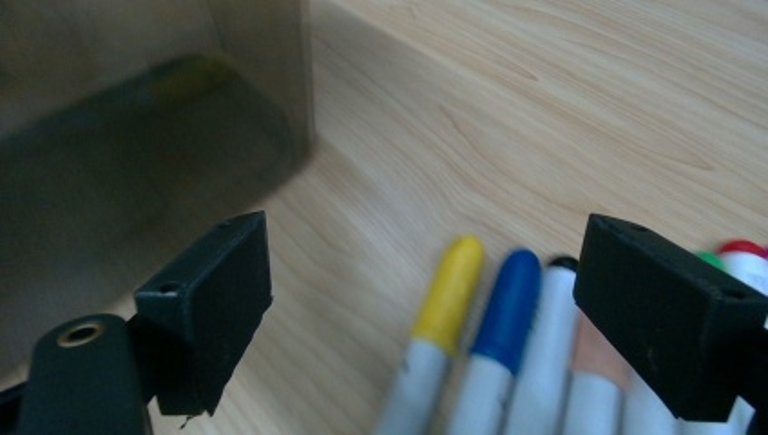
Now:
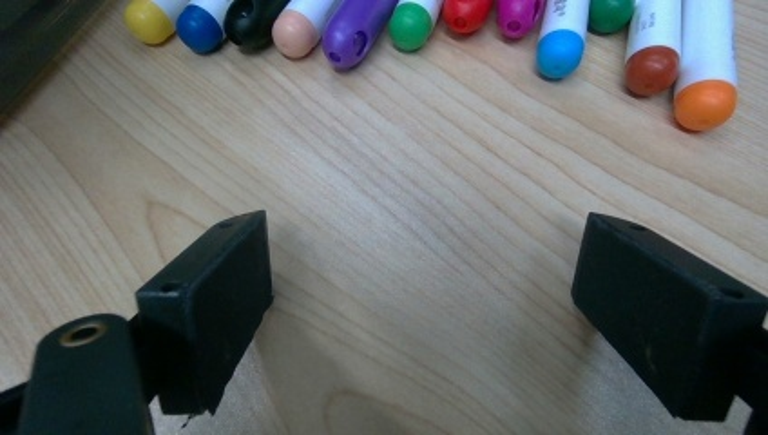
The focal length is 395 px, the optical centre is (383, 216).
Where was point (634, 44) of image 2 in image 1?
out of view
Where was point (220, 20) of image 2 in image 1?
out of view
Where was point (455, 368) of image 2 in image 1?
out of view
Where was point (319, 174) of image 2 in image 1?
out of view
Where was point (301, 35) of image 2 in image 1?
out of view
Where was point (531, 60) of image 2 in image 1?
out of view
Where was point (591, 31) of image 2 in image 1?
out of view
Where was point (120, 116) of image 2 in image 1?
out of view
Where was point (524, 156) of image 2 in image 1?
out of view
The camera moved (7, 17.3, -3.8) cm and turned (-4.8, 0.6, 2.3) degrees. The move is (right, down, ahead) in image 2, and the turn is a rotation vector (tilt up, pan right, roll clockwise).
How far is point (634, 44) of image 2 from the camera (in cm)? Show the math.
Same point in image 1: out of view, so can't triangulate
Depth ≈ 13.0 cm
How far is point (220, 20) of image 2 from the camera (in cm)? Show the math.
Same point in image 1: out of view, so can't triangulate
Depth ≈ 13.7 cm
